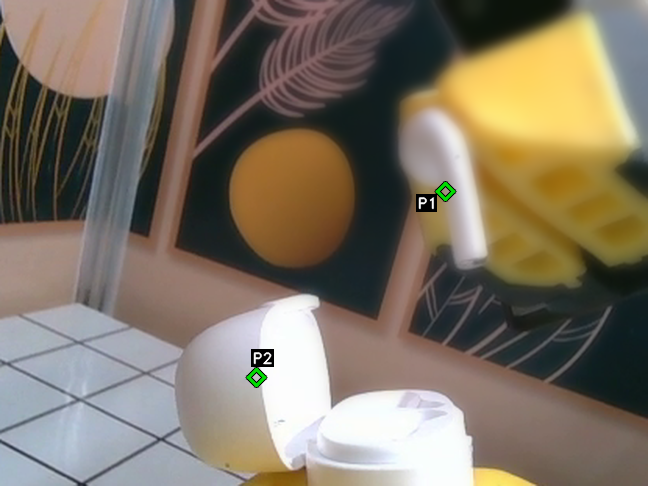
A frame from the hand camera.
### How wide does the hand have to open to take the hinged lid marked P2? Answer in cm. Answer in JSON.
{"answer_cm": 2.2}

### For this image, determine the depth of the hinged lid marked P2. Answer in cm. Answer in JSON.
{"answer_cm": 7.4}

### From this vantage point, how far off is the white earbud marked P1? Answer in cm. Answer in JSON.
{"answer_cm": 11.5}

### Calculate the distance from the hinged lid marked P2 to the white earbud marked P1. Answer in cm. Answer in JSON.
{"answer_cm": 5.7}

